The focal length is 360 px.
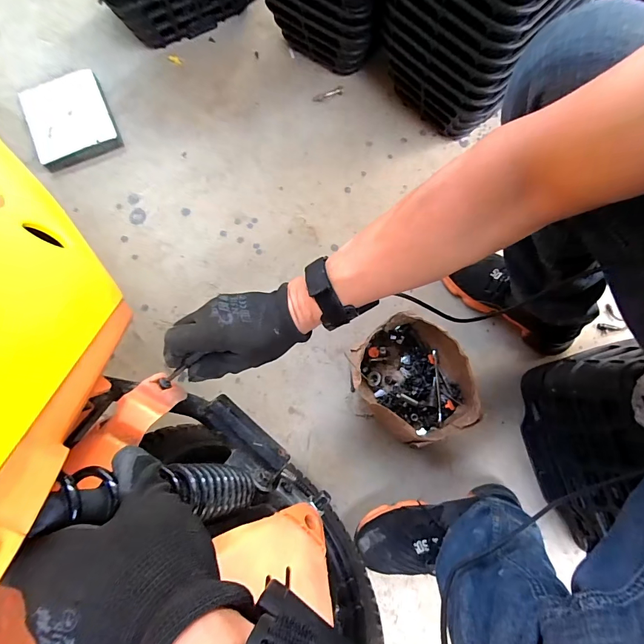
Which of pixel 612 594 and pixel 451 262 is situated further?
pixel 451 262

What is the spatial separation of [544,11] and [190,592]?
2.481 feet

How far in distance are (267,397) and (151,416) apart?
0.304 metres

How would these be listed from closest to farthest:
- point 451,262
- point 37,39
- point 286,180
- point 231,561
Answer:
1. point 231,561
2. point 451,262
3. point 286,180
4. point 37,39

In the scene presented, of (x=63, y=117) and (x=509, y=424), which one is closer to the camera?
(x=509, y=424)

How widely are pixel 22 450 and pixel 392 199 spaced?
2.260ft

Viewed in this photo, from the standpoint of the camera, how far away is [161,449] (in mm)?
405

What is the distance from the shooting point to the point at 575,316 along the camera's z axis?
50.3 centimetres

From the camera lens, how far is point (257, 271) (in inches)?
27.70

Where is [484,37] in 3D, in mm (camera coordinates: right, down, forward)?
(244, -420, 543)

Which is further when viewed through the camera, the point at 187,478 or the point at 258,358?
the point at 258,358

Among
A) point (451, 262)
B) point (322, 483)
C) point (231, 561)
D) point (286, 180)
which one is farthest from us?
point (286, 180)

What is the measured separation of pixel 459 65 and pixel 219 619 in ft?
2.479

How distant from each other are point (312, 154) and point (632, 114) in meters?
0.650

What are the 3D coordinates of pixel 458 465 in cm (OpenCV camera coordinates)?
(23.7, 25.0, 58.8)

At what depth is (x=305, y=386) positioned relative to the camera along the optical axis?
641 mm

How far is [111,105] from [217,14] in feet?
1.005

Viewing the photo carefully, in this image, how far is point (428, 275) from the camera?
0.319 meters

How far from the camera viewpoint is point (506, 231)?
0.285m

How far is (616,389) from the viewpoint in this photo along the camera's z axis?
17.63 inches

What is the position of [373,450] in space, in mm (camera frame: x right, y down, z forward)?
(92, 227, 606)

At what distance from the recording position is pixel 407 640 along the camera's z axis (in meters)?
0.527

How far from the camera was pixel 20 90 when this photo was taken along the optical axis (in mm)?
839
